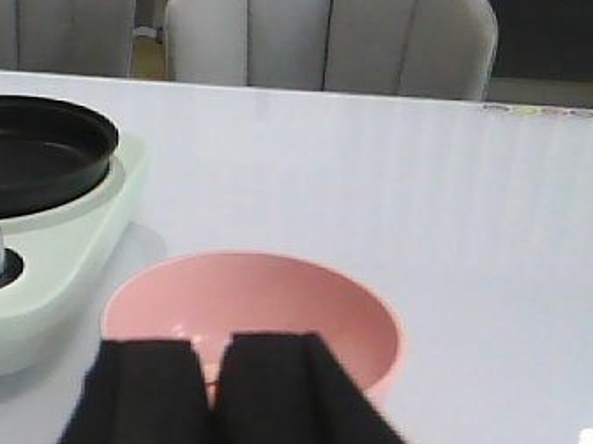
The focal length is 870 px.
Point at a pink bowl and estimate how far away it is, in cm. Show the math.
Pixel: (202, 298)
Edges: (103, 313), (398, 326)
Size in the image = sqrt((398 - 103)^2 + (326 - 313)^2) = 295 px
Real size: about 13.1 cm
Depth = focal length * real size / size in the image = 870 * 13.1 / 295 = 38.6 cm
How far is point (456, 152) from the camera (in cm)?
76.2
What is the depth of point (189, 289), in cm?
42.7
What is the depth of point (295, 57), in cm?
135.1
